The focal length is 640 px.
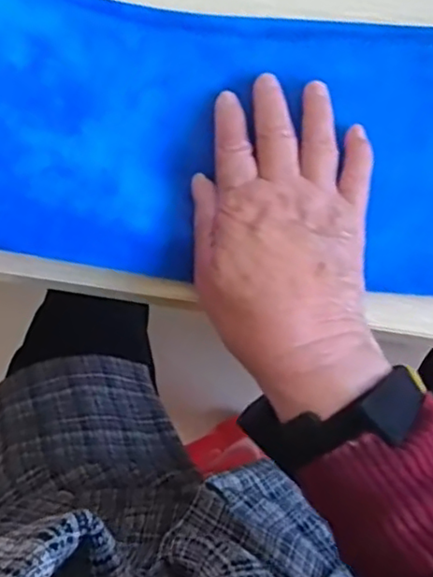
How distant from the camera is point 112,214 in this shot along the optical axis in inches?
12.51

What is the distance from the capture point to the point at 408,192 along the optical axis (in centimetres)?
35.3

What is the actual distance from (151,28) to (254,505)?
0.314 m

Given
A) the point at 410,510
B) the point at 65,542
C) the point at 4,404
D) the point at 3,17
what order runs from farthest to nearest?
the point at 4,404 → the point at 3,17 → the point at 410,510 → the point at 65,542

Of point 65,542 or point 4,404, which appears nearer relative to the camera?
point 65,542

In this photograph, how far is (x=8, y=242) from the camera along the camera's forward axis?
297mm

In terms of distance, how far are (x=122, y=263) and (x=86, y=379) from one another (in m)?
0.287

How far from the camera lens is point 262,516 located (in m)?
0.434

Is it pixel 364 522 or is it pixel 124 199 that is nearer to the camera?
pixel 364 522

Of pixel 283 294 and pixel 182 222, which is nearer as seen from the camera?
pixel 283 294

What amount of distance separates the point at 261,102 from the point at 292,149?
37 mm

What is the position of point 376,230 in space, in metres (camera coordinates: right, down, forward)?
(0.086, -0.031, 0.346)

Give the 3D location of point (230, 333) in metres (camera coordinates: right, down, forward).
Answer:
(0.007, 0.021, 0.306)

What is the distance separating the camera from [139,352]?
790 mm

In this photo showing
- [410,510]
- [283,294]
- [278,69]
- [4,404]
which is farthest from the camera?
[4,404]

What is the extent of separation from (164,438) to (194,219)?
10.67 inches

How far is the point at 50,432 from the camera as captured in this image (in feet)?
1.708

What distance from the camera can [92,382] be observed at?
580 mm

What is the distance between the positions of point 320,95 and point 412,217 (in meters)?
0.085

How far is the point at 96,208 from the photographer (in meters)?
0.314

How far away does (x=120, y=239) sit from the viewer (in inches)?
12.53

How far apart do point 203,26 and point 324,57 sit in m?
0.074

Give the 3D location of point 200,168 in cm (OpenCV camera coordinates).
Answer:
(-0.9, -6.5, 34.7)
